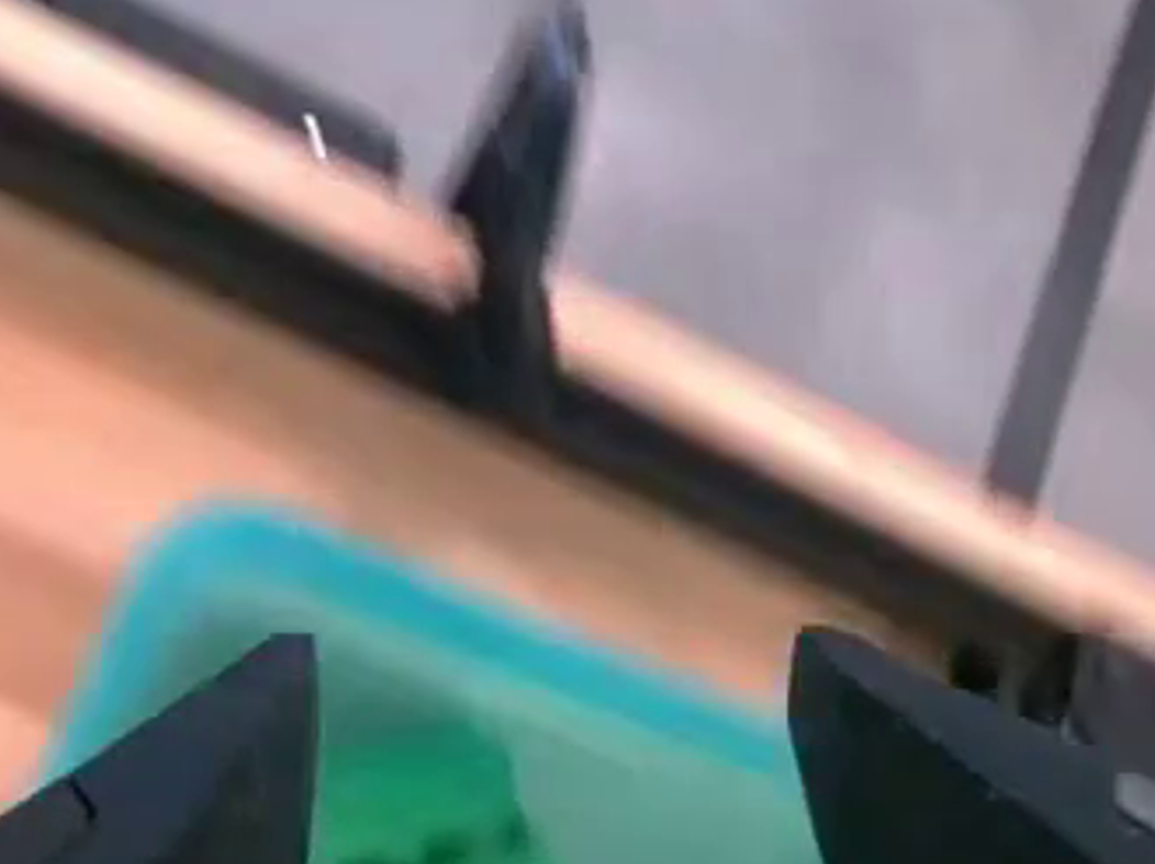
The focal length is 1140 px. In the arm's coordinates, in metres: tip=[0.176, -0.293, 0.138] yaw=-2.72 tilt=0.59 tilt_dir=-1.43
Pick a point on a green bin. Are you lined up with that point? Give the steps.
Green bin: at (474, 795)
Where the gripper would land: (383, 696)
Offset right in the picture ≈ 0.012 m
Offset up in the picture ≈ -0.018 m
Picture right, in the arm's axes = (cos(yaw), sin(yaw)) = (cos(-2.72), sin(-2.72)) = (-0.912, -0.409)
Picture up, in the arm's axes = (-sin(yaw), cos(yaw)) = (0.409, -0.912)
Move = offset right × picture right + offset up × picture up = 0.012 × (-0.912, -0.409) + (-0.018) × (0.409, -0.912) = (-0.018, 0.012) m
New position = tip + move = (0.176, -0.293) + (-0.018, 0.012) = (0.158, -0.281) m
Length of the move = √((-0.018)² + 0.012²) = 0.022 m
Lined up (within 0.02 m)? 0.022 ≥ 0.02, so no
